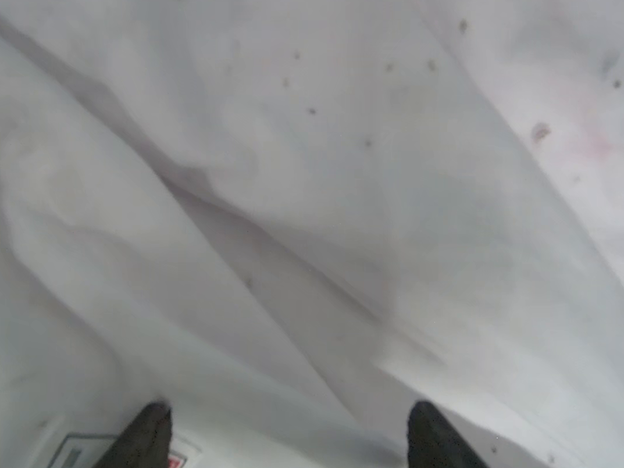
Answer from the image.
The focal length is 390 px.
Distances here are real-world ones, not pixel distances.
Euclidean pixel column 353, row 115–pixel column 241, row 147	1.2 in.
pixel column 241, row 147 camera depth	3.7 in.
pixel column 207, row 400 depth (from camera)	3.9 in.
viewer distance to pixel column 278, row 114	3.8 in.
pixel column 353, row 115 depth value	3.9 in.
